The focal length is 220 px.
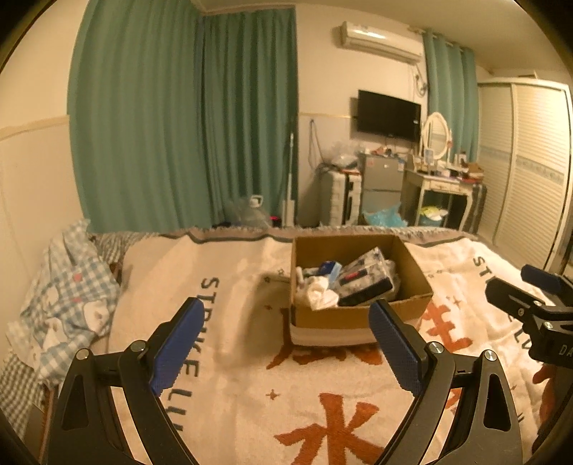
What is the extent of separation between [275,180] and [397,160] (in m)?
1.184

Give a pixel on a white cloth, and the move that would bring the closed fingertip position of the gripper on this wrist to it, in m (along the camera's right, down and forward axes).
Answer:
(322, 295), offset (0.050, 0.035, 0.141)

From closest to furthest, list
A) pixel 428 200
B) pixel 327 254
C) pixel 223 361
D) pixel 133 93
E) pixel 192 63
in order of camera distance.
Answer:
pixel 223 361
pixel 327 254
pixel 133 93
pixel 192 63
pixel 428 200

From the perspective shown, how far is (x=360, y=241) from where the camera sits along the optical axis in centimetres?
42.2

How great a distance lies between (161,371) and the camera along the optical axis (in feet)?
0.206

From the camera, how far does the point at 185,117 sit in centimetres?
142.9

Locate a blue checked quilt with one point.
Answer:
(64, 300)

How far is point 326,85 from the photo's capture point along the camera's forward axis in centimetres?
165.9

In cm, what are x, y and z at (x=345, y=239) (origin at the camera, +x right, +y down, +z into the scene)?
(12.1, -0.3, 42.1)

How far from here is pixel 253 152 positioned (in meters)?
2.004

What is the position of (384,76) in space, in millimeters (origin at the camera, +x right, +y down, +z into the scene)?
(993, -1621, 1551)

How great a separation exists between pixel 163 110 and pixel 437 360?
1.605m

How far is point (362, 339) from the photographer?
11.67 inches

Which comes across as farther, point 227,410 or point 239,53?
point 239,53

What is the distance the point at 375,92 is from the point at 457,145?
3.731 ft

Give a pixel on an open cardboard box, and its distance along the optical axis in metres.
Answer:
[415, 283], 0.320 metres

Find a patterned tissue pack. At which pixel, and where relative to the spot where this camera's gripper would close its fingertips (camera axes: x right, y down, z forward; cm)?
(365,275), offset (13.2, 2.2, 20.4)

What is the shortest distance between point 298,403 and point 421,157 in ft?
7.686

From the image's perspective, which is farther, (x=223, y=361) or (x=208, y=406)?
(x=223, y=361)

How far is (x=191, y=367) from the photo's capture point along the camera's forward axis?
297 mm

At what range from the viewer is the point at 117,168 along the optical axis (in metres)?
0.790
